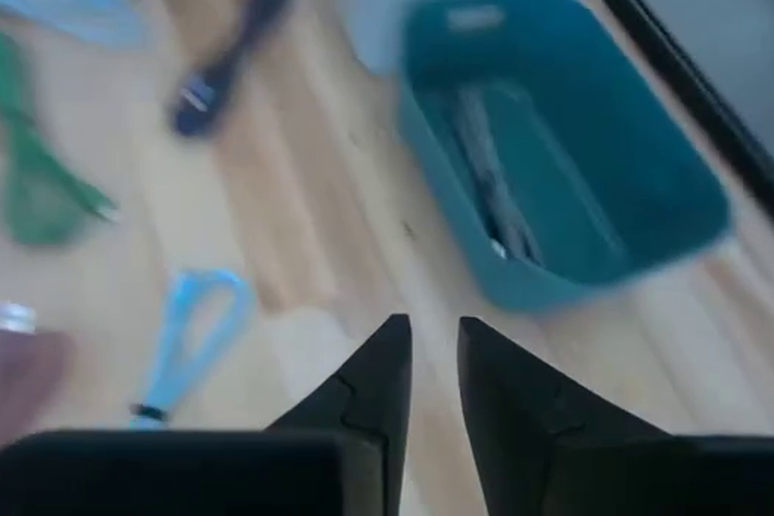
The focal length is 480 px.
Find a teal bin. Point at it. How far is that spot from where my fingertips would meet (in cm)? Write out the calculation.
Where the fingertips would meet: pixel (438, 334), depth: about 10.9 cm
Teal bin: pixel (565, 192), depth: about 34.8 cm
Forward = object depth - fingertip depth = 34.8 - 10.9 = 23.9 cm
Right of the fingertips: about 11.6 cm
Down from the fingertips: about -6.2 cm
Straight-line distance = sqrt(forward^2 + right^2 + down^2) = sqrt(23.9^2 + 11.6^2 + (-6.2)^2) = 27.3 cm
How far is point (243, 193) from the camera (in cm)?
31.0
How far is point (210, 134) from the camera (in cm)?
32.6
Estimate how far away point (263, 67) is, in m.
0.366
